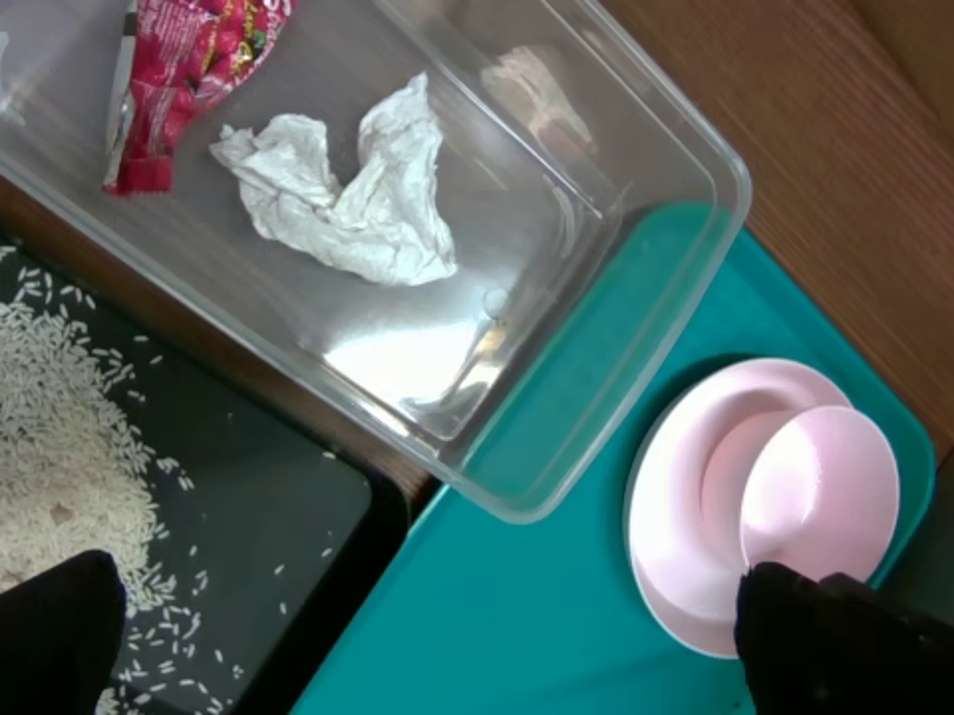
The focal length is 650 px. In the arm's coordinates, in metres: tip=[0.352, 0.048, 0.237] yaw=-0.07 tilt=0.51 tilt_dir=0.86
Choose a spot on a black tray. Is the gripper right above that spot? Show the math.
Black tray: pixel (287, 503)
Spot straight below the gripper: (280, 399)
Error right in the picture ≈ 0.002 m
Error up in the picture ≈ -0.054 m
Picture right, in the arm's axes = (cos(yaw), sin(yaw)) = (cos(-0.07), sin(-0.07)) = (0.998, -0.070)
Picture up, in the arm's axes = (-sin(yaw), cos(yaw)) = (0.070, 0.998)
Move = error right · picture right + error up · picture up = 0.002 · (0.998, -0.070) + (-0.054) · (0.070, 0.998) = (-0.002, -0.054) m
Goal = tip + move = (0.352, 0.048) + (-0.002, -0.054) = (0.350, -0.006) m
Length of the move = √((-0.002)² + (-0.054)²) = 0.054 m
Lined up (within 0.02 m)? 0.054 ≥ 0.02, so no
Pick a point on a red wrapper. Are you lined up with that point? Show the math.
Red wrapper: pixel (199, 42)
Spot straight below the gripper: (280, 399)
Error right in the picture ≈ -0.036 m
Error up in the picture ≈ 0.159 m
Picture right, in the arm's axes = (cos(yaw), sin(yaw)) = (cos(-0.07), sin(-0.07)) = (0.998, -0.070)
Picture up, in the arm's axes = (-sin(yaw), cos(yaw)) = (0.070, 0.998)
Move = error right · picture right + error up · picture up = -0.036 · (0.998, -0.070) + 0.159 · (0.070, 0.998) = (-0.025, 0.161) m
Goal = tip + move = (0.352, 0.048) + (-0.025, 0.161) = (0.327, 0.209) m
Length of the move = √((-0.025)² + 0.161²) = 0.163 m
Lined up (within 0.02 m)? 0.163 ≥ 0.02, so no
